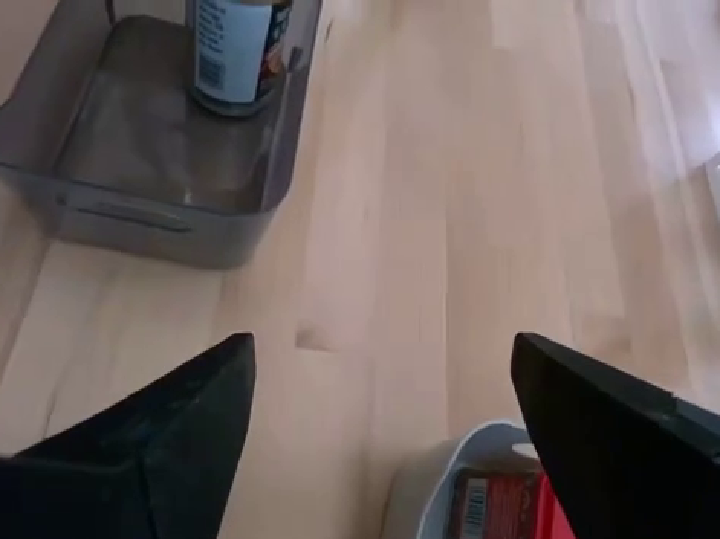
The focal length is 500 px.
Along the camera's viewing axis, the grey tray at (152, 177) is 30.3 centimetres out.
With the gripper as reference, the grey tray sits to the left.
